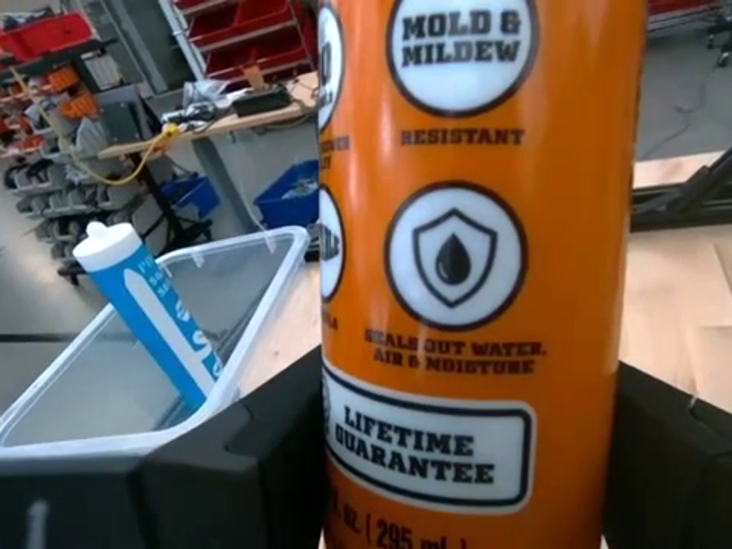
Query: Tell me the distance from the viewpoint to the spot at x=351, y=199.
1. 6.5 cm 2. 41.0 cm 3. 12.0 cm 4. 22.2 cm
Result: 1
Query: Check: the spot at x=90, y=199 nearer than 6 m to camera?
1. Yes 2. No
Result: 1
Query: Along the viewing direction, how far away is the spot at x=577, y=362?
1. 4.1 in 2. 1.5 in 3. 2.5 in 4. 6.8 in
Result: 3
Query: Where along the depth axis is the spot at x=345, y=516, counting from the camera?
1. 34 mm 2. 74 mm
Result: 2
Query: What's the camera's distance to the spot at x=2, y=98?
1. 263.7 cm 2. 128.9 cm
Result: 1
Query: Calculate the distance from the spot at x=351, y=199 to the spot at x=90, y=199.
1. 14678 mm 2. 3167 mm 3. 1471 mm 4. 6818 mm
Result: 2
